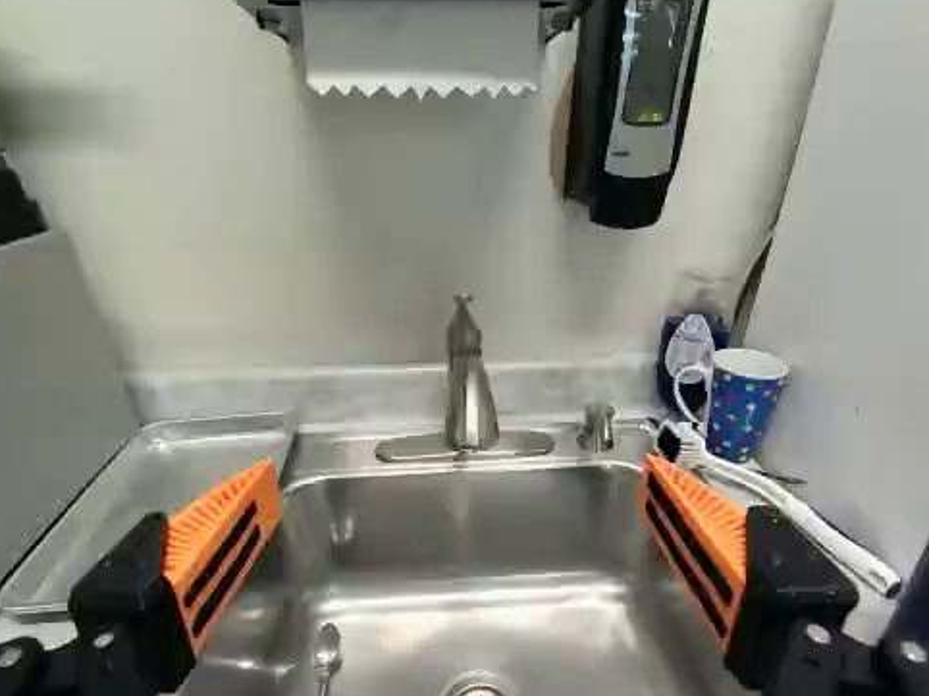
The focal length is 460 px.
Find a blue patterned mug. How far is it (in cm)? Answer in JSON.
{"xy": [748, 378], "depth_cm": 57.4}
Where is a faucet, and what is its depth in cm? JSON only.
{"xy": [469, 394], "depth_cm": 43.1}
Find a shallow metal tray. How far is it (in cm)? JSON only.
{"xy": [170, 461], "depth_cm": 66.3}
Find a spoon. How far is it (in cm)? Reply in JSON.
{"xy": [328, 654], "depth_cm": 60.2}
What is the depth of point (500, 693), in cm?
58.2
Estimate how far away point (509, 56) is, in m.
0.403
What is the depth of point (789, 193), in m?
0.592
